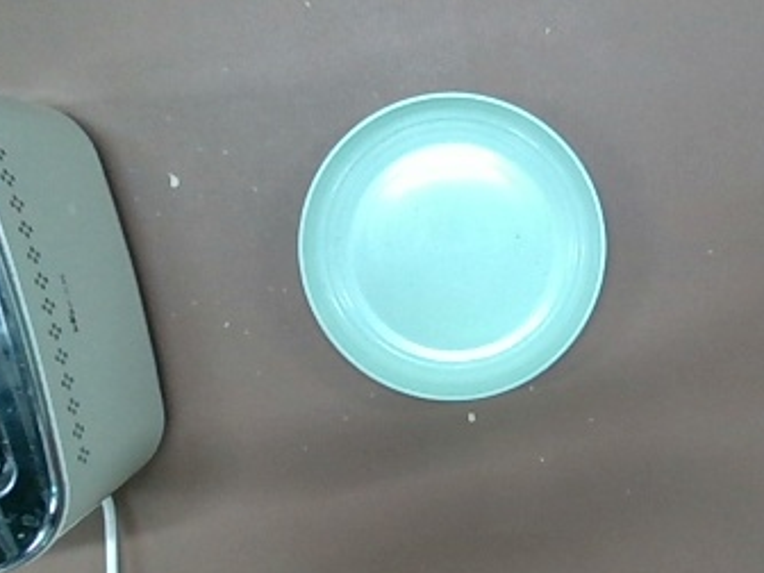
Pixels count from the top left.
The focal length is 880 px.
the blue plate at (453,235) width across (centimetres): 19.8
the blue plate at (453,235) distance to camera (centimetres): 58.7
